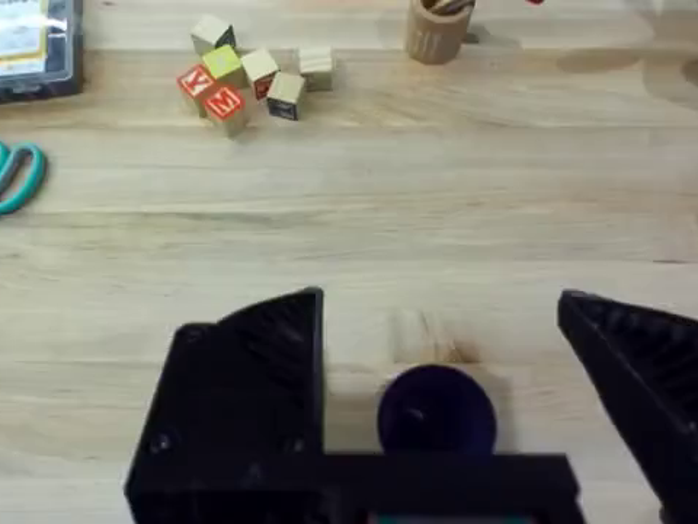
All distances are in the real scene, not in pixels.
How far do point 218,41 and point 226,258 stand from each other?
0.710 feet

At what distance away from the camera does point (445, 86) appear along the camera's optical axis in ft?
1.755

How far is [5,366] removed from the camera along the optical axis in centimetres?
43.4

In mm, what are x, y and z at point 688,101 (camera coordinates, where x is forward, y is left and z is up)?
(538, -332, 157)

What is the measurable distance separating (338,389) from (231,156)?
24.0 centimetres

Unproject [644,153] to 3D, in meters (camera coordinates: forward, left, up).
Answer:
(0.517, -0.280, 0.102)

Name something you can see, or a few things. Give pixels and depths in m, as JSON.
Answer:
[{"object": "navy cup", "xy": [438, 411], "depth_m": 0.377}]

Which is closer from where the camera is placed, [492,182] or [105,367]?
[105,367]

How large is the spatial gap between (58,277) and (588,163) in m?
0.497

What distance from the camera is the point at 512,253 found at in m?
0.480

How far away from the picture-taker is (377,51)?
54.7 cm

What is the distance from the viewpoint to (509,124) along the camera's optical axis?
523 millimetres

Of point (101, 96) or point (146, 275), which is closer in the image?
point (146, 275)

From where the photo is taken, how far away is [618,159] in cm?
51.4

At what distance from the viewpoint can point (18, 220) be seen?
47.6 cm

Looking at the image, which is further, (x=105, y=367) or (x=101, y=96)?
(x=101, y=96)

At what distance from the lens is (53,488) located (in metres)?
0.406
